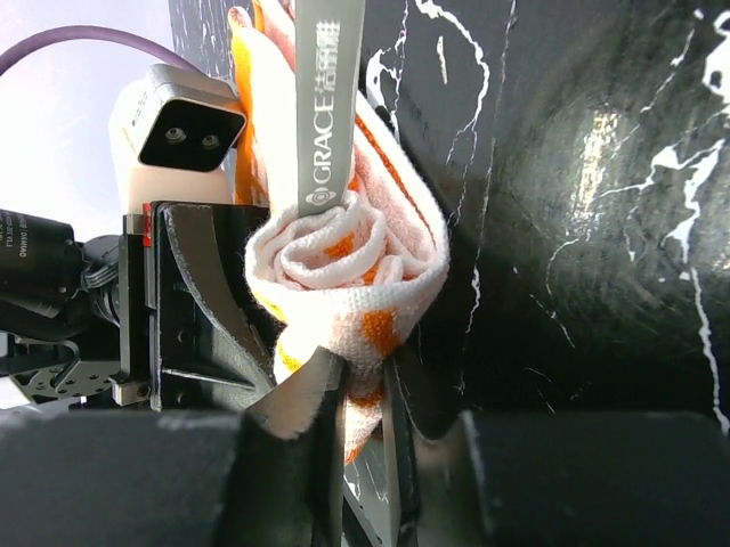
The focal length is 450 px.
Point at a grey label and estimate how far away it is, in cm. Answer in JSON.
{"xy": [327, 23], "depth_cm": 8.0}
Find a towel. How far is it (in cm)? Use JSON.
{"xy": [350, 274], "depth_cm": 11.9}
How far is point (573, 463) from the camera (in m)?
0.03
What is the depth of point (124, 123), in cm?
20.2
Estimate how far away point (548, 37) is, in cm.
8.1
